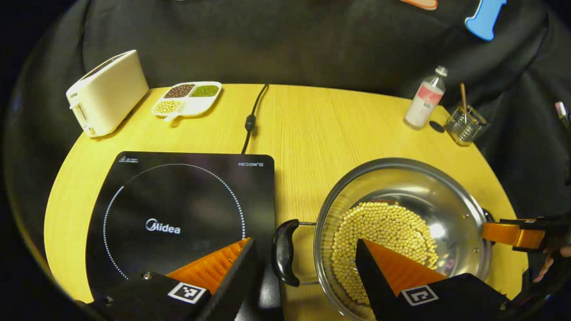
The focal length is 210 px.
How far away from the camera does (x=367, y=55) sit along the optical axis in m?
0.43

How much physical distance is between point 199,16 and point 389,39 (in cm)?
46.8

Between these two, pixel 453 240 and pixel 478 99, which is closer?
pixel 453 240

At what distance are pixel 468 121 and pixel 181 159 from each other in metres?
0.63

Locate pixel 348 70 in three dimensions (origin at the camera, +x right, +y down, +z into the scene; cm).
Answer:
(16.0, -26.9, 46.9)

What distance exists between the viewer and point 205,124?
1.296 ft

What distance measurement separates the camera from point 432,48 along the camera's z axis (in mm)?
370

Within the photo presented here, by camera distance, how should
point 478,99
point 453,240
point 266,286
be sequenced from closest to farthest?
point 266,286 → point 453,240 → point 478,99

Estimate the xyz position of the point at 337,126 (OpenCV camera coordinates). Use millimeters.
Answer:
(110, -81, 415)

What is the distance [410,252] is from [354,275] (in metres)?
0.10

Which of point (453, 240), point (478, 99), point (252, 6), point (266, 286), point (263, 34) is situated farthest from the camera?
point (478, 99)

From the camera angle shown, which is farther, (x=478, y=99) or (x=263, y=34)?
(x=478, y=99)

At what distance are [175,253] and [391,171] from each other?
0.29 meters

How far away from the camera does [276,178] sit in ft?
1.05

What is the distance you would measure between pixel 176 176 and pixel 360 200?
25.4 centimetres

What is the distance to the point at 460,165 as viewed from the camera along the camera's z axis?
0.35m

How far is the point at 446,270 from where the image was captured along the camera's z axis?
7.19 inches

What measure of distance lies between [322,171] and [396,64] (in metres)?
0.41

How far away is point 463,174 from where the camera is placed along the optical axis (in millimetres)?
335

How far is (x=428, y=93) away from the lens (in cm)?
34.5

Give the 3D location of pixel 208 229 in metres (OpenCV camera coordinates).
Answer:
(-0.086, 0.086, 0.203)

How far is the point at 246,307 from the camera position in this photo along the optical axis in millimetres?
147
